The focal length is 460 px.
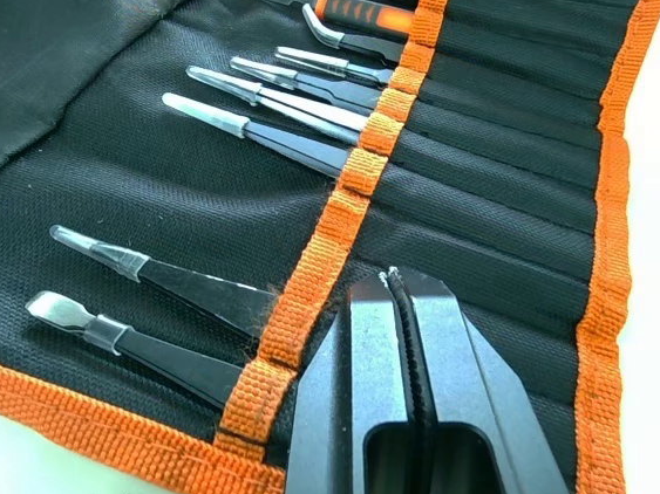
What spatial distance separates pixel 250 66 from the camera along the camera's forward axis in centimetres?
14.5

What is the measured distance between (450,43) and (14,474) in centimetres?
16.4

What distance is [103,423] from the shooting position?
9.0 centimetres

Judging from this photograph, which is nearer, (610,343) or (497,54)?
(610,343)

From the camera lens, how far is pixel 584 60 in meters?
0.147

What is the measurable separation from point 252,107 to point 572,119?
10.0 centimetres

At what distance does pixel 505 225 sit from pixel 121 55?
0.127m

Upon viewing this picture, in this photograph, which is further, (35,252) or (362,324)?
(35,252)

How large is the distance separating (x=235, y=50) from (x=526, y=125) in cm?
9.7

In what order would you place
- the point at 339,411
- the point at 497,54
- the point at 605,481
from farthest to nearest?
the point at 497,54 → the point at 605,481 → the point at 339,411

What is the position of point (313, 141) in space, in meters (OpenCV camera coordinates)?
(-0.005, -0.030, 0.132)

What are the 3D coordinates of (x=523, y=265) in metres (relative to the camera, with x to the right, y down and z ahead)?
(0.048, 0.005, 0.113)

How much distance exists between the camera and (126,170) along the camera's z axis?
0.127 m

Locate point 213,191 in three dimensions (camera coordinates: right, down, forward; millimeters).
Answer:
(-31, -15, 124)

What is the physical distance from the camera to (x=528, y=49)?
0.148m

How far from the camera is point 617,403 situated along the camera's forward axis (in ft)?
0.318

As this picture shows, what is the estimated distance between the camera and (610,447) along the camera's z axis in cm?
9.2

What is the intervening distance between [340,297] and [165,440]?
46 millimetres

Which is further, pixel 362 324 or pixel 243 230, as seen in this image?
pixel 243 230

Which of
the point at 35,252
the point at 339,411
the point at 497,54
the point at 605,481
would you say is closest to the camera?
the point at 339,411

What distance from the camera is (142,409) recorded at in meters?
0.092

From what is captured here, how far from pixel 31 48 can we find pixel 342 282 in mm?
118

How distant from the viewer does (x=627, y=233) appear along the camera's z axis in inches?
4.68
